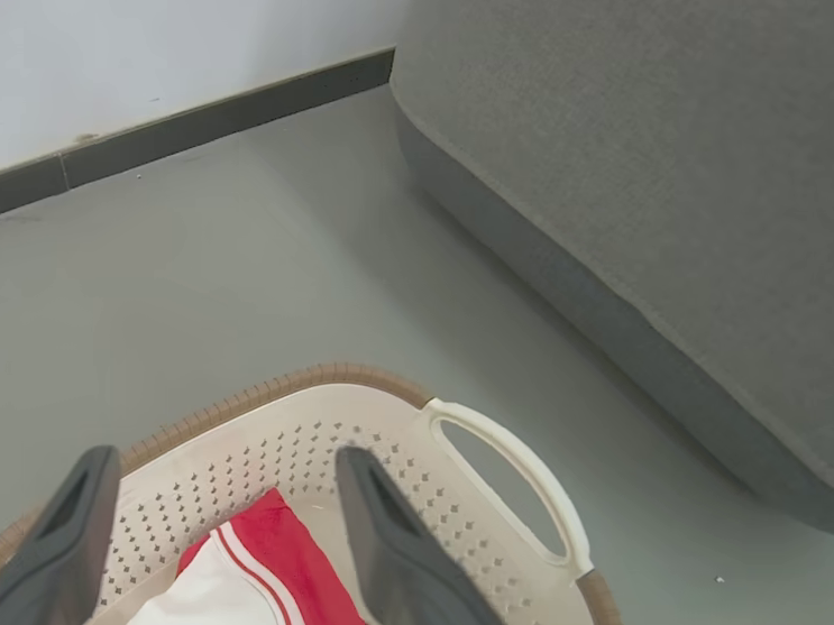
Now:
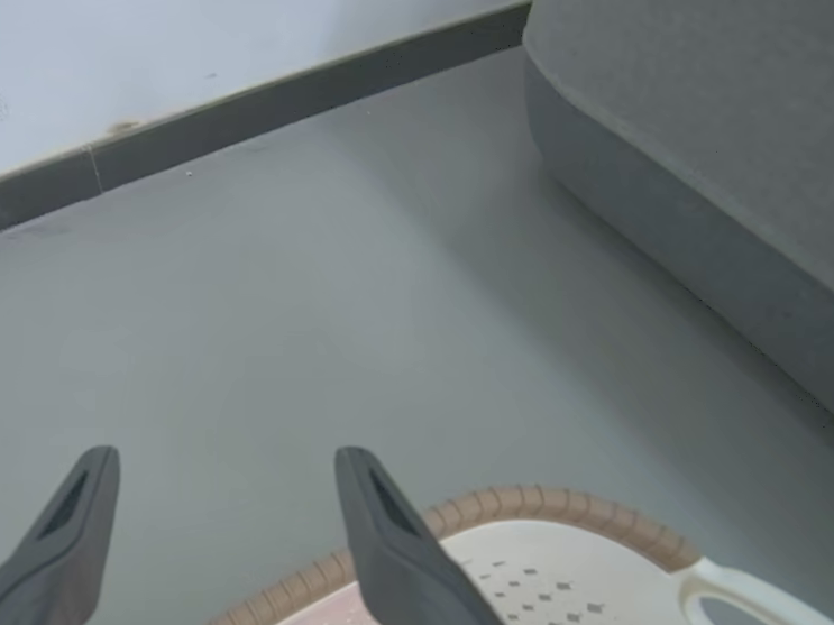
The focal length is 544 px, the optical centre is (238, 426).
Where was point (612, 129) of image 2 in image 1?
[444, 149]
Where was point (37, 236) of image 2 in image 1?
[17, 223]
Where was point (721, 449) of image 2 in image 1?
[528, 379]
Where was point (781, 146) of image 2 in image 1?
[537, 162]
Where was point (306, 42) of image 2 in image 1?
[233, 74]
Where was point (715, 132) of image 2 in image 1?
[501, 153]
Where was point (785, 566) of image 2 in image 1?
[566, 456]
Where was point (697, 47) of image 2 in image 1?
[486, 94]
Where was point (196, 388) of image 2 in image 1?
[147, 339]
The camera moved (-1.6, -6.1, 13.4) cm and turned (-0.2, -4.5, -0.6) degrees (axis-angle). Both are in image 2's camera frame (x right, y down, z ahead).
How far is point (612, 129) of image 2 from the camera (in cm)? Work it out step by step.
Match in image 1: (444, 149)
Lens distortion: too large to triangulate
Estimated depth ~ 35.4 cm
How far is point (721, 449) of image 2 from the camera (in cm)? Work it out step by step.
Match in image 1: (528, 379)
Lens distortion: too large to triangulate
Estimated depth ~ 37.3 cm
